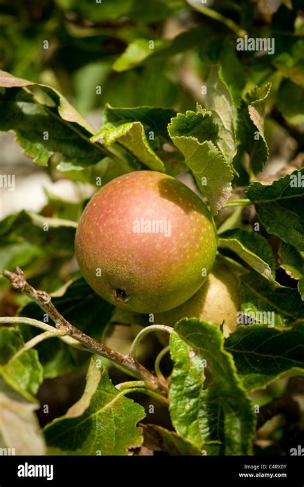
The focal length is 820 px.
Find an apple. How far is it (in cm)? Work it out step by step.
Location: (145, 242)
Opposite edges: (125, 174), (166, 310)
Size in the image = √((166 - 125)² + (310 - 174)²) = 142 px
Physical size ≈ 6.9 cm
Distance from the camera = focal length · physical size / size in the image = 820 · 6.9 / 142 = 39.8 cm
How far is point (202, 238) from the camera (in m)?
0.403
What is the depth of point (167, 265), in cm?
39.0
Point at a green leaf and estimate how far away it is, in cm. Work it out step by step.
Location: (221, 386)
Opposite edges: (194, 318), (245, 454)
Size in the image = √((245 - 194)² + (454 - 318)²) = 145 px
Physical size ≈ 6.6 cm
Distance from the camera = focal length · physical size / size in the image = 820 · 6.6 / 145 = 37.3 cm
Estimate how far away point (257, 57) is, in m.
0.518
